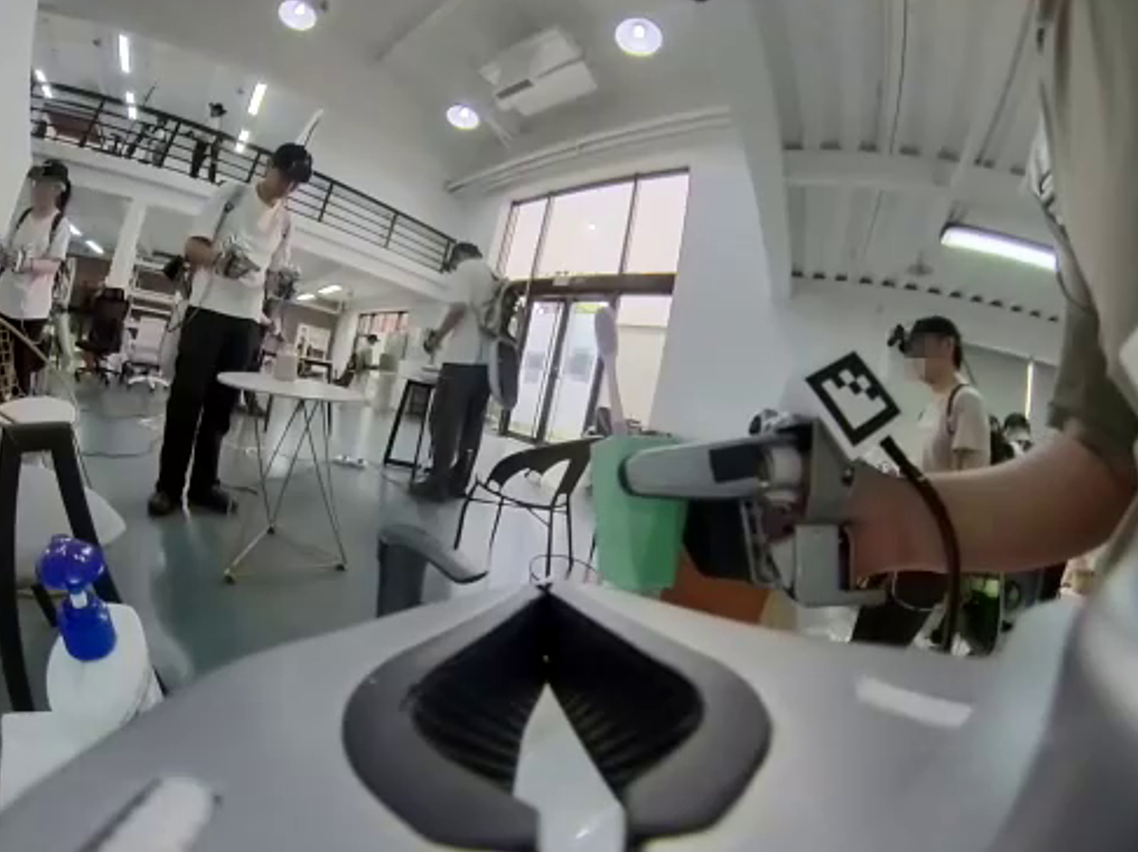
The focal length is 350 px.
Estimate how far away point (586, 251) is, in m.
4.801
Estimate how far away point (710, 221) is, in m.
3.514
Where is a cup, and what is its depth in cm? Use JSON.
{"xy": [635, 513], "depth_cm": 20.4}
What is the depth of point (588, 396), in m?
4.678
